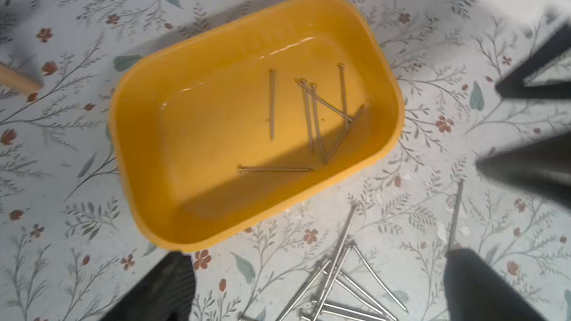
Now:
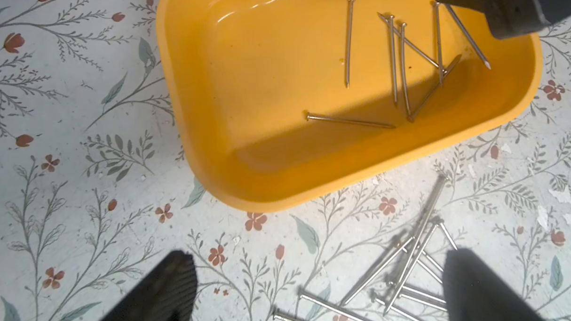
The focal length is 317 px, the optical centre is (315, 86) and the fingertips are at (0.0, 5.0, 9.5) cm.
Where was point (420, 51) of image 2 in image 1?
[330, 105]
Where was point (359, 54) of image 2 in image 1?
[281, 114]
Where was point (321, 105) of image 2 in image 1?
[251, 159]
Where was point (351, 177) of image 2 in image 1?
[270, 210]
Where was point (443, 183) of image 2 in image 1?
[355, 212]
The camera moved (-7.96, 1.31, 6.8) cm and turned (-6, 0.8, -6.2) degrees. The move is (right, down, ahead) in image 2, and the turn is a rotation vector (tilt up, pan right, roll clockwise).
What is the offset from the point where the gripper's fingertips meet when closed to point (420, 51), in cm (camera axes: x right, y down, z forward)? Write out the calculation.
Match in image 1: (330, 105)
Lens distortion: small
Without the rotation = (330, 105) rotated by (6, -0.8, 6.2) degrees = (325, 73)
Disparity in x = 325 - 420 = -95 px
Pixels from centre = 325 - 315 = 10 px
Depth = (focal length * move right - pixels from centre * move ahead) / disparity = (317 * (-7.96) - 10 * 6.8) / (-95) = (-2523.32 - 68) / (-95) = -2591.32 / (-95) = 27.3 cm
Right of the camera ~ 9.1 cm
Down from the camera ~ -2.8 cm
Offset = (right, down, depth) - fingertips = (9.1, -2.8, 27.3) - (0.0, 5.0, 9.5) = (9.1, -7.8, 17.8) cm
Between the fingers? no
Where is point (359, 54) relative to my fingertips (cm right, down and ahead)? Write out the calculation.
Match in image 1: (281, 114)
Lens distortion: small
Without the rotation = (281, 114) rotated by (6, -0.8, 6.2) degrees = (276, 77)
Disparity in x = 276 - 359 = -83 px
Pixels from centre = 276 - 315 = -39 px
Depth = (focal length * move right - pixels from centre * move ahead) / disparity = (317 * (-7.96) - (-39) * 6.8) / (-83) = (-2523.32 - (-265.2)) / (-83) = -2258.12 / (-83) = 27.2 cm
Right of the camera ~ 3.8 cm
Down from the camera ~ -2.5 cm
Offset = (right, down, depth) - fingertips = (3.8, -2.5, 27.2) - (0.0, 5.0, 9.5) = (3.8, -7.5, 17.7) cm
Between the fingers? no
